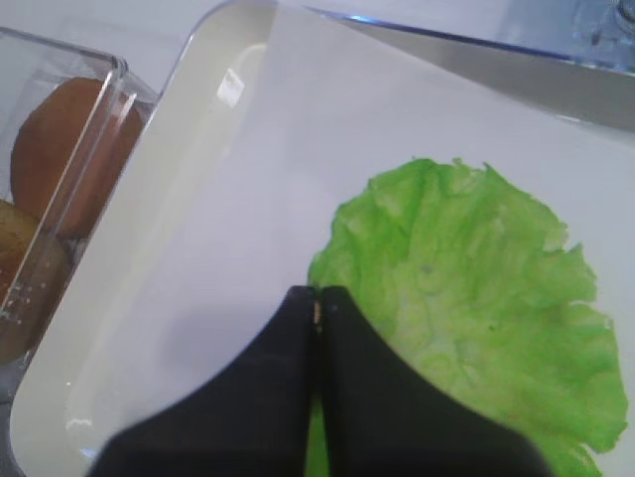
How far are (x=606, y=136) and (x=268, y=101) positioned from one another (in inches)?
6.00

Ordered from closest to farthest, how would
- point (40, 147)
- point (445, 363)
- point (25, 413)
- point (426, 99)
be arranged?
point (445, 363) < point (426, 99) < point (25, 413) < point (40, 147)

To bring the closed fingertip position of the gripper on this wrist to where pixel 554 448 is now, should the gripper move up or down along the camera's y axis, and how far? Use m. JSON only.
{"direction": "down", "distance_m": 0.040}

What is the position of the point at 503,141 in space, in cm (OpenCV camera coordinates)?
(7.3, -3.2, 19.3)

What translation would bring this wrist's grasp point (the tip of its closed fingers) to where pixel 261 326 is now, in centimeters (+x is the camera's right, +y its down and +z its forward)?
(-2.7, 2.2, 10.0)

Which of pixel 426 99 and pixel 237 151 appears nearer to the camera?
pixel 426 99

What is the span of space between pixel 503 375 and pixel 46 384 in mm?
229

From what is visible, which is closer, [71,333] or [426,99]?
[426,99]

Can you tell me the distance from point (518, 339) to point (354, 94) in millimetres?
129

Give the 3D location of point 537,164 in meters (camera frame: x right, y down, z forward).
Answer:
(0.083, -0.022, 0.186)

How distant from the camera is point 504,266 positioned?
6.03 inches

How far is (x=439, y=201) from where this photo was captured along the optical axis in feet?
0.504

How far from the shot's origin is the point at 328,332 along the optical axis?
0.095 m

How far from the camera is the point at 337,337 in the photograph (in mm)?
91

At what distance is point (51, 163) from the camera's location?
285mm

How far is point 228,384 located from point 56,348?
22.5 cm

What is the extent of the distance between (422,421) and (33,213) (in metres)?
0.285

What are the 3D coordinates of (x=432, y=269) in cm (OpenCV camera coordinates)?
(3.5, 1.4, 15.1)

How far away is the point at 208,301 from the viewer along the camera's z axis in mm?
240

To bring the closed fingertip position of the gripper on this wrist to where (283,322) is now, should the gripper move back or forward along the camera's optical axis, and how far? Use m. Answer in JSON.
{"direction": "back", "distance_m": 0.026}

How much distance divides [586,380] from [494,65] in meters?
0.116

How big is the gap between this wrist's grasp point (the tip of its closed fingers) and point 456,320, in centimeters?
5.1

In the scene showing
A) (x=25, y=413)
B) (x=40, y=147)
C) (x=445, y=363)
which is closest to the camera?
(x=445, y=363)

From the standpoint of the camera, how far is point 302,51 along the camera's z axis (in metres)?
0.235

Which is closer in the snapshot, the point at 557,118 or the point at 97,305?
the point at 557,118

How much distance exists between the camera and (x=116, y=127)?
256 millimetres

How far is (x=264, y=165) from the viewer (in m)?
0.244
